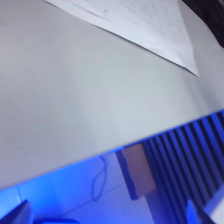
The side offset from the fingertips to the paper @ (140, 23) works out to 2.2 cm to the right.
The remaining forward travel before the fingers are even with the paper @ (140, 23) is 25.8 cm.
